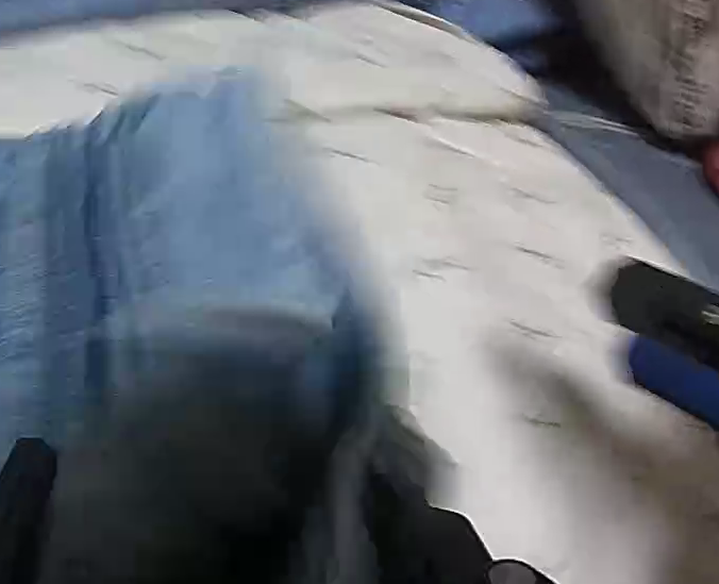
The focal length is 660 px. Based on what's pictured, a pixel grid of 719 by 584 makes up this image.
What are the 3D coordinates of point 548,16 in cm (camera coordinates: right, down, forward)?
(17.4, -23.2, 51.7)

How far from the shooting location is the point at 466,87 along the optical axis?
14.53 inches

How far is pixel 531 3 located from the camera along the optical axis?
50.9 cm

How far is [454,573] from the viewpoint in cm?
8.5

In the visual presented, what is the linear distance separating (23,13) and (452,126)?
249 millimetres

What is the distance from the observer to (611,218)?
36.0 cm

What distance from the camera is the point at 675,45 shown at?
0.407 meters

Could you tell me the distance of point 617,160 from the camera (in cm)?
43.3

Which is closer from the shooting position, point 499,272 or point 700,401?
point 700,401

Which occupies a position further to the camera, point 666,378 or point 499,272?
point 499,272

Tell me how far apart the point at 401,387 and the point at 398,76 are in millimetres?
196

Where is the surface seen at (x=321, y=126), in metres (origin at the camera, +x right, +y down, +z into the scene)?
(-0.017, -0.082, 0.317)

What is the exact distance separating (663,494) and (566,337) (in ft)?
0.259

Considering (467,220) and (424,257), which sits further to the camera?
(467,220)

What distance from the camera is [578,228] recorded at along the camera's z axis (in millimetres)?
338

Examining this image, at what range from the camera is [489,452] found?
22.1 cm

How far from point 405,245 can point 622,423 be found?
119 millimetres

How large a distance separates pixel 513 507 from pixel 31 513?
0.548 feet

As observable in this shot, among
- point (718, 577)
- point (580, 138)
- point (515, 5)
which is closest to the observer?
point (718, 577)

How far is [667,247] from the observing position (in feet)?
1.191

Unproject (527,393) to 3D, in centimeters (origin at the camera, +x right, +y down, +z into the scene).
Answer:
(6.5, 3.7, 24.1)

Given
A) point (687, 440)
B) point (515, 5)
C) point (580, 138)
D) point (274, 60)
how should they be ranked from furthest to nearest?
1. point (515, 5)
2. point (580, 138)
3. point (274, 60)
4. point (687, 440)

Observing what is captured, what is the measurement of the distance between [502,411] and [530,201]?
143 millimetres
